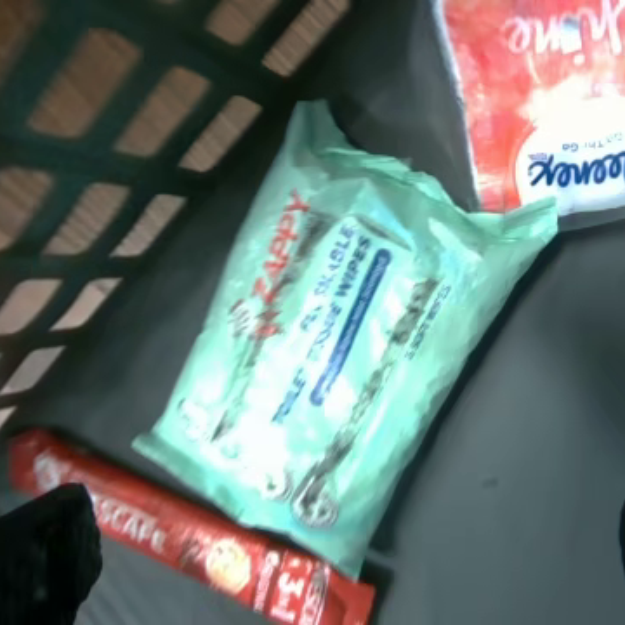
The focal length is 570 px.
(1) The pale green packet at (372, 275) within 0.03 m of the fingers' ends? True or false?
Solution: false
